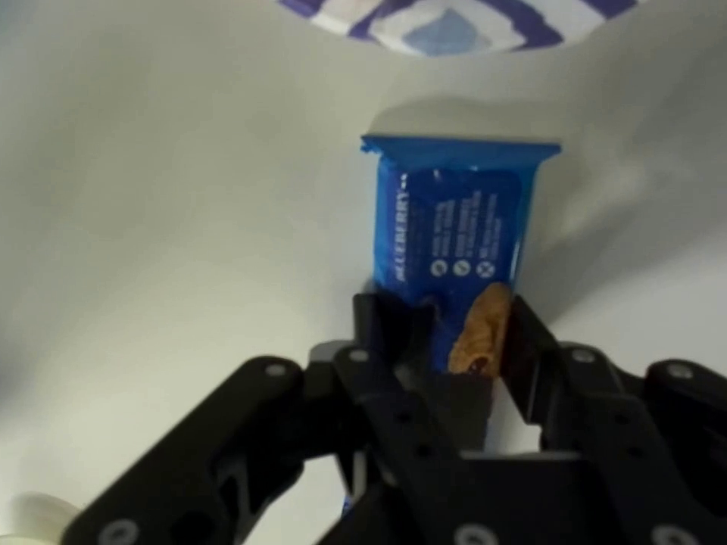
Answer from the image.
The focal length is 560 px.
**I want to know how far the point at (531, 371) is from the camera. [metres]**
0.139 metres

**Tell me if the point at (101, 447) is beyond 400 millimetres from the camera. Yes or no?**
No

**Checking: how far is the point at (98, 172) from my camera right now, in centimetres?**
15.1 centimetres

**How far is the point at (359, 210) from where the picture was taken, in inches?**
6.2 inches

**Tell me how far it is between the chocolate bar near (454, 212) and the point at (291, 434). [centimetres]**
6.8 centimetres

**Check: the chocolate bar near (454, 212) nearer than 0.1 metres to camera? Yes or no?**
No

